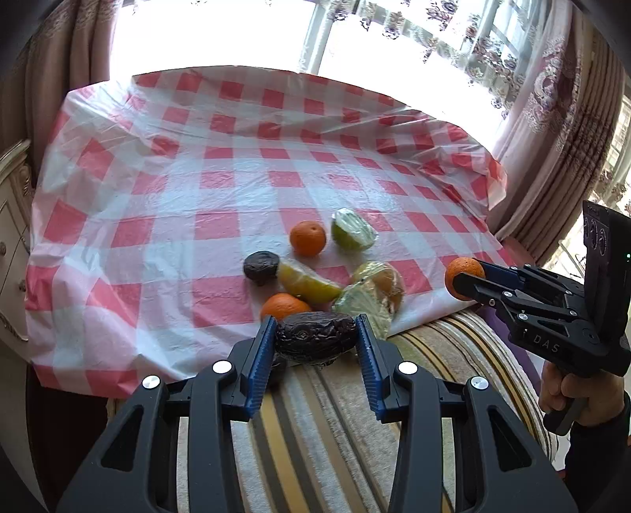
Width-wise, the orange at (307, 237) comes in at 4 centimetres.
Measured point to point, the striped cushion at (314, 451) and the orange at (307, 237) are 20 centimetres apart.
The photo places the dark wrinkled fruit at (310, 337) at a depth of 10 centimetres.
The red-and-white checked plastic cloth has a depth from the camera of 33 centimetres.
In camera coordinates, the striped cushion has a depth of 12 centimetres.
